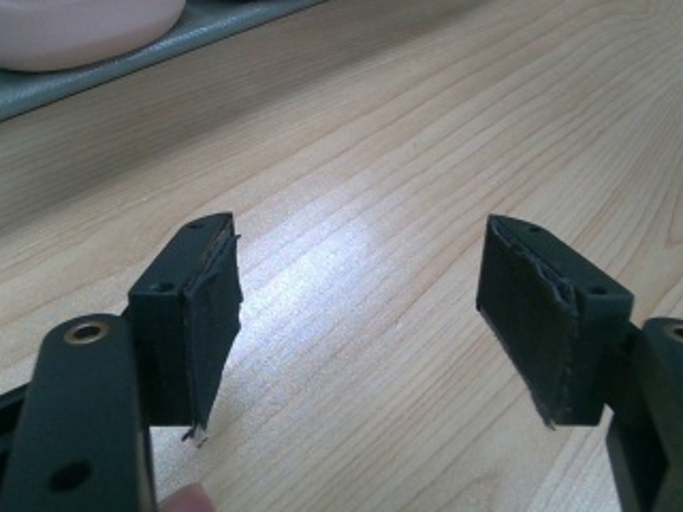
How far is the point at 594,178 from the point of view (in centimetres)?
21.9

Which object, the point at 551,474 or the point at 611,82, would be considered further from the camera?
the point at 611,82

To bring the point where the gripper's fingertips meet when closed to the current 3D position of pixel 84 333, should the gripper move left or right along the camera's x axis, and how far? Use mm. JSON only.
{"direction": "left", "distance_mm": 43}

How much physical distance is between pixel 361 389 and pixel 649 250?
14.7 cm

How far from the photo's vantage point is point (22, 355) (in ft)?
0.424

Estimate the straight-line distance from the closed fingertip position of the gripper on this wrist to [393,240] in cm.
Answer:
7.1

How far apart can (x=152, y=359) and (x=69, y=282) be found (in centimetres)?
8.5

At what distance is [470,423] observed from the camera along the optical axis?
0.149 metres

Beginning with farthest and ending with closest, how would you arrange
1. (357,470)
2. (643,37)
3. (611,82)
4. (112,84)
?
(643,37) → (611,82) → (112,84) → (357,470)

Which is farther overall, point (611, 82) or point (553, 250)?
point (611, 82)

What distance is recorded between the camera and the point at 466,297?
0.171 meters

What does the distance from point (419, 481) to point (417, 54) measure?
0.196m

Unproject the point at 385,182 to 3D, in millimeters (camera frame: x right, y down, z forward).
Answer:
(18, -30, 190)

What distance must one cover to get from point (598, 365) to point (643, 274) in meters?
0.146

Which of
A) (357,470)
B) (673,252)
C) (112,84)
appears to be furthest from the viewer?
(673,252)

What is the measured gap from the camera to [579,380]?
0.078 metres

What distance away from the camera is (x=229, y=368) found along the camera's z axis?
5.53 inches

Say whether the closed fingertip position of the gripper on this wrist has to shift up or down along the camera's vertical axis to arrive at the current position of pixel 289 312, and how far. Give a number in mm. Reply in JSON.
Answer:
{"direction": "down", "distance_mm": 23}

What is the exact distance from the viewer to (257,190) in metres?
0.174

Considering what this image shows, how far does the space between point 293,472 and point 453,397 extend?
0.185 ft

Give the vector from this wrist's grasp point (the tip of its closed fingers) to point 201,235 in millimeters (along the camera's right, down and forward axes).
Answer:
(-31, 0, -13)

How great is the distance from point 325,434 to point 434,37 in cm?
20.8

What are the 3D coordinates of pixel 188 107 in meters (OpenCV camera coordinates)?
(-0.062, -0.060, 0.186)

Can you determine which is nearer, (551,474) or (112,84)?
(551,474)

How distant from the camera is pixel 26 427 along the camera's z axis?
54 millimetres

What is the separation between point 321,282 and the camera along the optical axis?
0.161m

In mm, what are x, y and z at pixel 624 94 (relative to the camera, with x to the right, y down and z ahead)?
(157, -90, 259)
